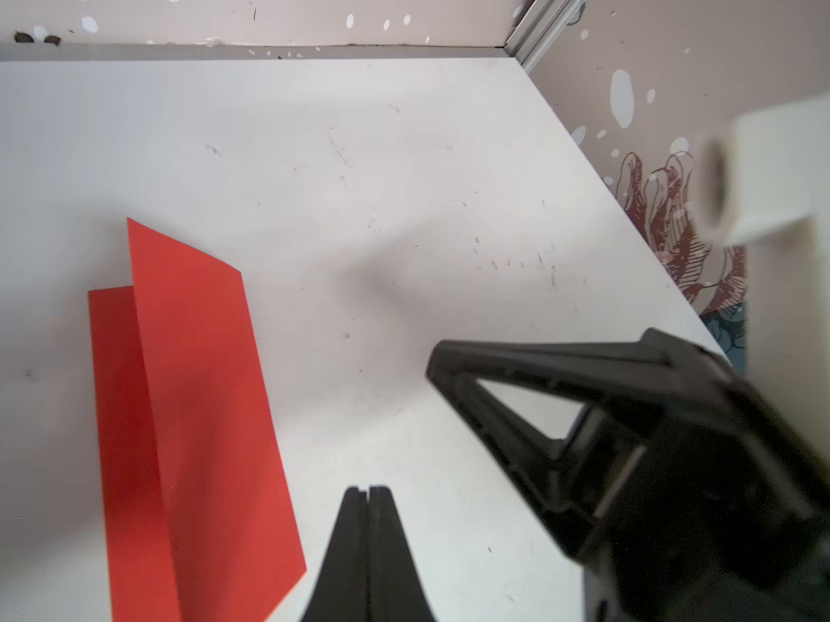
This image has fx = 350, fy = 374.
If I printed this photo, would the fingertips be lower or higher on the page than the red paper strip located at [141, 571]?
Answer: higher
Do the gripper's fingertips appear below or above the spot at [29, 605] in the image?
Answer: above
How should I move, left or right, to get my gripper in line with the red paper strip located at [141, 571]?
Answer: left
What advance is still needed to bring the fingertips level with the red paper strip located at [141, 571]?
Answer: 1.8 centimeters
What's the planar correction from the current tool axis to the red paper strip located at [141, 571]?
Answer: left: 9.3 centimeters, then down: 6.6 centimeters
